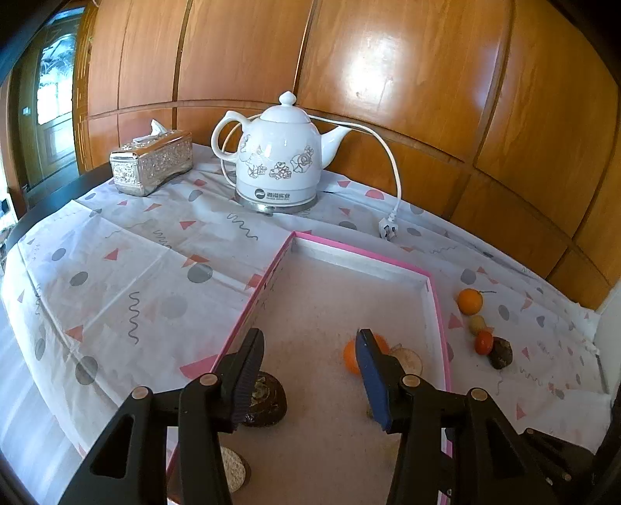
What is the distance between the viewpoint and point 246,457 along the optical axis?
0.125 meters

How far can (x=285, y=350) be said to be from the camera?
0.650 feet

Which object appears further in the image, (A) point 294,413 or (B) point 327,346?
(B) point 327,346

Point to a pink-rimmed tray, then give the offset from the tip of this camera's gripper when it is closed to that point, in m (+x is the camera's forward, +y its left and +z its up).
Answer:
(365,255), offset (0.154, -0.070, 0.054)

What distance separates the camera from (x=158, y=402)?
0.203ft

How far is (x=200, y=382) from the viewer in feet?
0.235

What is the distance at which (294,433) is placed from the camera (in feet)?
0.476

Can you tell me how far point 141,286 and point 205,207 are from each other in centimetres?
17.6

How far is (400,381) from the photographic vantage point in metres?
0.073

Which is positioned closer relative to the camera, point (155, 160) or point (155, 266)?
point (155, 266)

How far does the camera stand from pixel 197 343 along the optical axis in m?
0.189

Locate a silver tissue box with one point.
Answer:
(151,163)

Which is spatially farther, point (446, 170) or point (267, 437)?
point (446, 170)

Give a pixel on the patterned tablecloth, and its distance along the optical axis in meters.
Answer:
(117, 272), 0.226 meters

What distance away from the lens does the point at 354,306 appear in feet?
0.824

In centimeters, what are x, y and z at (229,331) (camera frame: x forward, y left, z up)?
(20.6, 7.2, -5.6)

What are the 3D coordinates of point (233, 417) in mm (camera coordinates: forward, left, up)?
(63, 24, -47)

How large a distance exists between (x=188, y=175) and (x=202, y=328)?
1.307ft

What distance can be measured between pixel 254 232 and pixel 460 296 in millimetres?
301

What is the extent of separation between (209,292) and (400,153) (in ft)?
1.378

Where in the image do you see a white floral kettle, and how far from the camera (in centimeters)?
(278, 155), 31.6 centimeters
